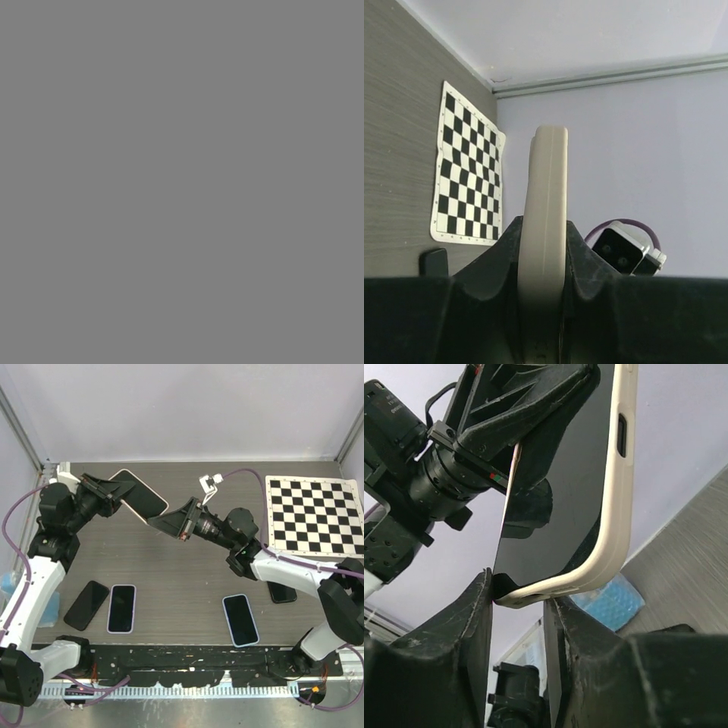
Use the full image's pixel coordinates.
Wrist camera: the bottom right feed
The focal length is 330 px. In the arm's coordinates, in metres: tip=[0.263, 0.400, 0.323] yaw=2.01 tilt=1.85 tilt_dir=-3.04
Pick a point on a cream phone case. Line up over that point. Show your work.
Cream phone case: pixel (607, 526)
Spot straight below the gripper: (519, 584)
Gap right in the image ≈ 0.050 m
Gap up in the image ≈ -0.037 m, after correcting for the viewing angle (in raw pixels, the point is above the landing spot)
Image right, in the arm's axes = (cos(yaw), sin(yaw)) = (cos(2.01), sin(2.01)) = (-0.425, 0.905)
Image up, in the arm's axes = (-sin(yaw), cos(yaw)) = (-0.905, -0.425)
Move = gap right × image right + gap up × image up = 0.050 × (-0.425, 0.905) + (-0.037) × (-0.905, -0.425) = (0.012, 0.061) m
New position = tip + move = (0.263, 0.400) + (0.012, 0.061) = (0.275, 0.461) m
Length of the move = √(0.012² + 0.061²) = 0.062 m
Lined up before the move (within 0.02 m)? 0.062 ≥ 0.02, so no
